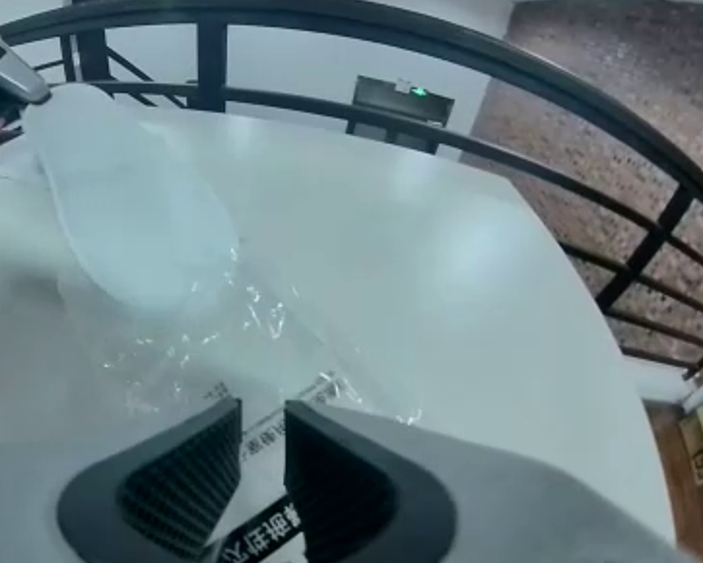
viewer distance to point (346, 152) (meters)	0.39
closer to viewer point (121, 37) vs point (437, 80)	point (121, 37)
point (414, 22) distance to camera (meters)	0.47
real distance point (121, 37) to point (443, 86) (meters)	6.08
range to point (443, 86) (meters)	5.51
point (414, 22) to point (437, 80) straight line (meters)	6.34
point (280, 63) range from camera (meters)	4.76
camera-to-point (338, 84) distance (meters)	5.30
